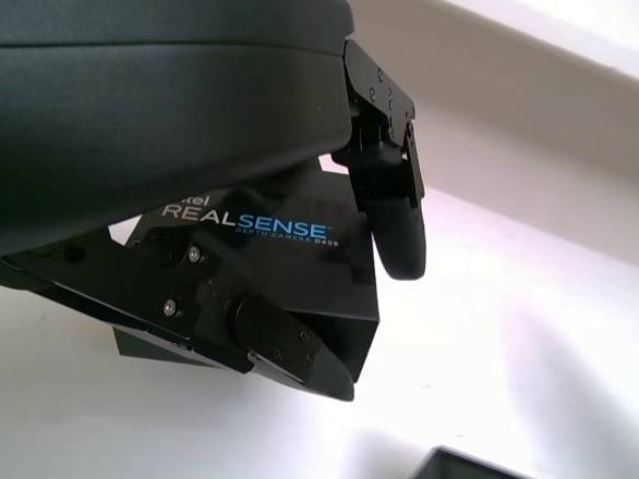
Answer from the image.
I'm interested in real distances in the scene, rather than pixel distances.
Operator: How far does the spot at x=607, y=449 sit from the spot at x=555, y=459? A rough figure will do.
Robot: ~5 centimetres
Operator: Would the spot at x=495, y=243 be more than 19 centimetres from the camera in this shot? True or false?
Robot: true
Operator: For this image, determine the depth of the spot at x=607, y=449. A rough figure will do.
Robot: ~25 centimetres
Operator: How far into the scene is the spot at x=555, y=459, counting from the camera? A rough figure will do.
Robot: ~24 centimetres
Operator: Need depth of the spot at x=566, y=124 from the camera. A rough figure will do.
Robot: ~40 centimetres
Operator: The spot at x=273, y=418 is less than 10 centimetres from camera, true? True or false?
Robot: false
